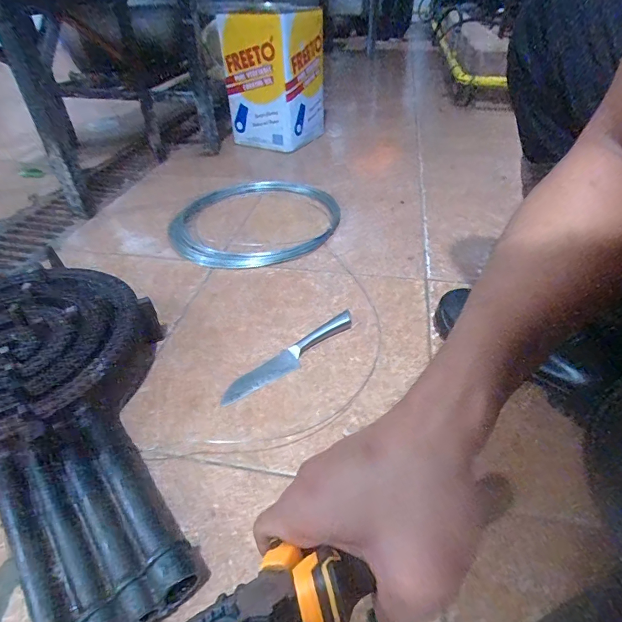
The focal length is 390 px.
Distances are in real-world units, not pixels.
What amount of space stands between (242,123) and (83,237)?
25.91 inches

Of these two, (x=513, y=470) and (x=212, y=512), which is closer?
(x=513, y=470)

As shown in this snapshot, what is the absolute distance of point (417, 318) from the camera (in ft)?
2.084

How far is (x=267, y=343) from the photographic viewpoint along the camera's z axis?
603mm

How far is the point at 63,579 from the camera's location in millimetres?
325

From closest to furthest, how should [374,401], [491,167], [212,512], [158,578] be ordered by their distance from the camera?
[158,578], [212,512], [374,401], [491,167]

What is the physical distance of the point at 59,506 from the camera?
36.7 centimetres

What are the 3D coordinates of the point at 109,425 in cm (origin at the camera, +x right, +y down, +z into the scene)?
(-22.5, 12.8, 43.6)

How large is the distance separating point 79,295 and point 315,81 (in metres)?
1.020

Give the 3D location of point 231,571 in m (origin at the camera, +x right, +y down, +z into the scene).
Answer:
(-0.077, 0.250, 0.374)

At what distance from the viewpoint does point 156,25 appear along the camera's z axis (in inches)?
45.10

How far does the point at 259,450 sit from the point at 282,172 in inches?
39.81

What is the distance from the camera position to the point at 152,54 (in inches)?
51.20

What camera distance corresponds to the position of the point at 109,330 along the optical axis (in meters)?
0.556

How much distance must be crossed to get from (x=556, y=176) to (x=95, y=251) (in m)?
0.850

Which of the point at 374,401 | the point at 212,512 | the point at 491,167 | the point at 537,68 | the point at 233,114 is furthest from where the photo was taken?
the point at 537,68

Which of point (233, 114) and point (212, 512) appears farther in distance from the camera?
point (233, 114)

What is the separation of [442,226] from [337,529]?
2.607 ft

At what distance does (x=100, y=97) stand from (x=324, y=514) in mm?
1475

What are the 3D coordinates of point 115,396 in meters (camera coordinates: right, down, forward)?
(-0.230, 0.101, 0.460)

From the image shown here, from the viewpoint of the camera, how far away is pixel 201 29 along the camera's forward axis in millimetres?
1220

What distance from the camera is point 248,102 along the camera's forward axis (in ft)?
3.998

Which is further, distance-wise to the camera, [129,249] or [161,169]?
[161,169]
